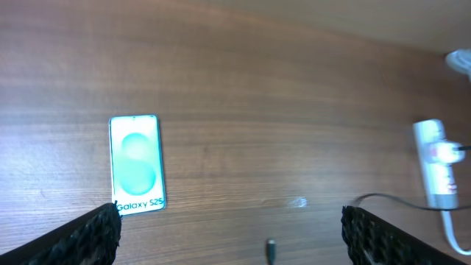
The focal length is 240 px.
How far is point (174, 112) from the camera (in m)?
0.41
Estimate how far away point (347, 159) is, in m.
0.50
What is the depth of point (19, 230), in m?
0.31
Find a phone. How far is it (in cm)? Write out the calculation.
Location: (137, 186)
Opposite edges: (131, 116), (140, 212)
Span in the image = √((140 - 131)² + (212 - 116)²) = 96 px
Real span ≈ 14.7 cm
Distance = focal length · real span / span in the image = 240 · 14.7 / 96 = 36.8 cm
